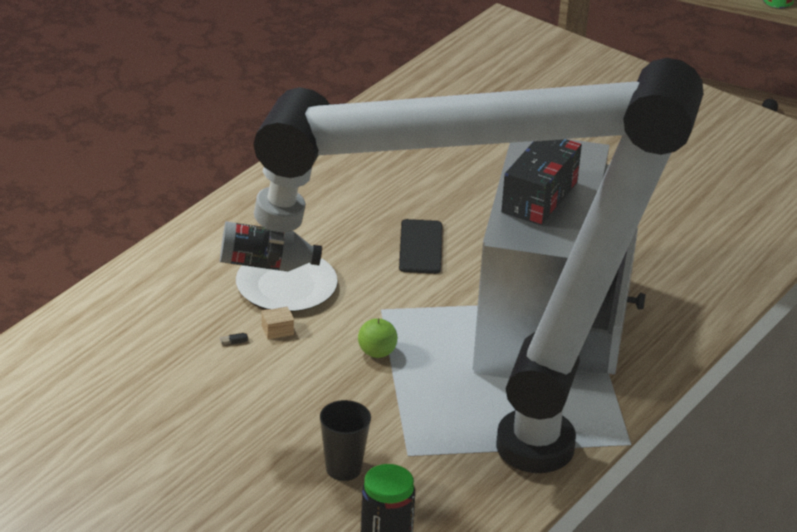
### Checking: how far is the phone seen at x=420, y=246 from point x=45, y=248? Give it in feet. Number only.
4.9

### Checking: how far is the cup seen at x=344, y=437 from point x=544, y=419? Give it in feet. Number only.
1.0

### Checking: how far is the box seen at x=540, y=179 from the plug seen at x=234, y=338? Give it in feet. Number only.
1.8

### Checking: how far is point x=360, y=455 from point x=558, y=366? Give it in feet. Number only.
1.0

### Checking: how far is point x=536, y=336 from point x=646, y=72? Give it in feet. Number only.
1.5

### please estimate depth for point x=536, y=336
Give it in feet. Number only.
9.6

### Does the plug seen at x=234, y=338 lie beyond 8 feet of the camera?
Yes.

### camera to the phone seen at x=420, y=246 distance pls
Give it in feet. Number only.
11.3

